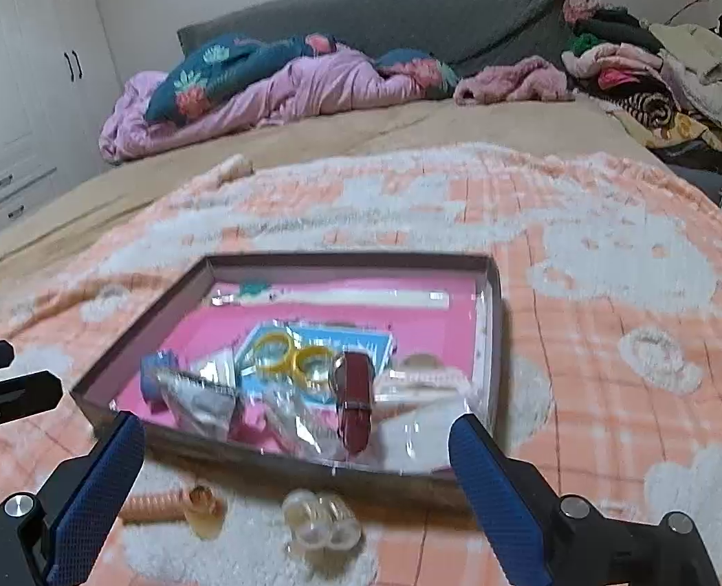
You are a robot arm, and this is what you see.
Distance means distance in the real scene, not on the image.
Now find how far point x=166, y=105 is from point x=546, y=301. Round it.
~156cm
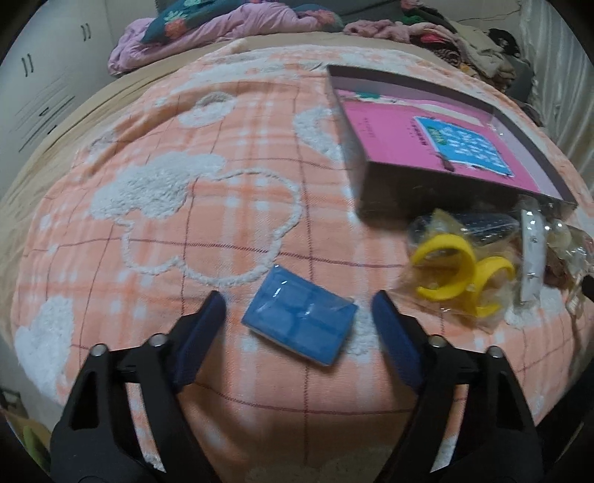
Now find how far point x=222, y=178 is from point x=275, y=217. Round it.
~5cm
